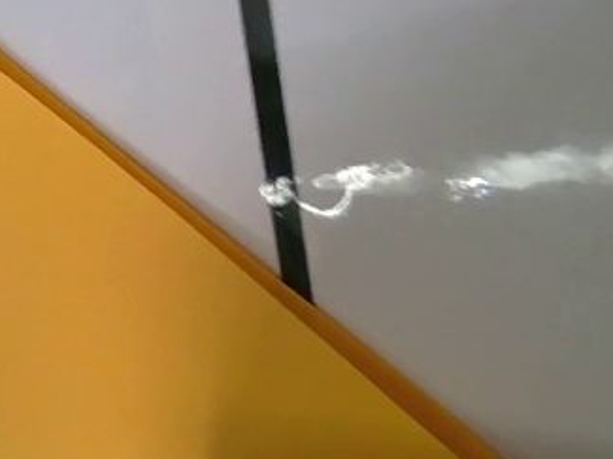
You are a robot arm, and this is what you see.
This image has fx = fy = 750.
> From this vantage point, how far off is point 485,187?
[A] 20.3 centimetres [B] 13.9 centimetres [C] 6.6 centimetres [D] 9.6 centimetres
[C] 6.6 centimetres
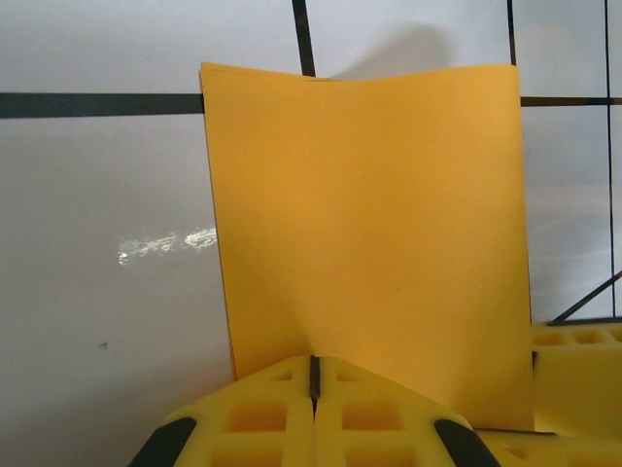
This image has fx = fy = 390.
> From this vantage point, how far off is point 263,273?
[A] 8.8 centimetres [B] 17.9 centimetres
[A] 8.8 centimetres
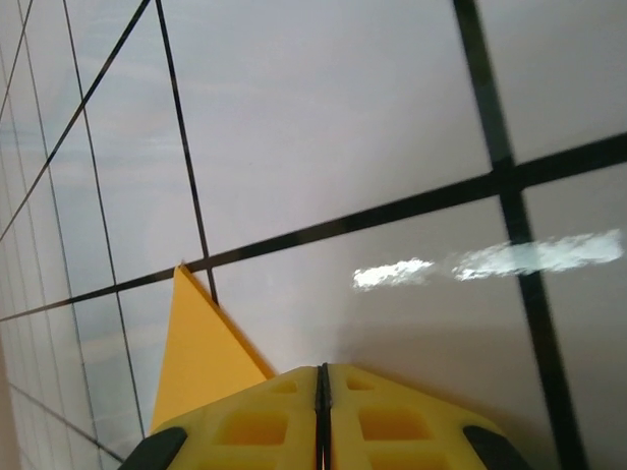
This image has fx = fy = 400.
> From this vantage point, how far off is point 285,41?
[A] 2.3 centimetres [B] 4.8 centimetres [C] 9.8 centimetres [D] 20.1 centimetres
[C] 9.8 centimetres
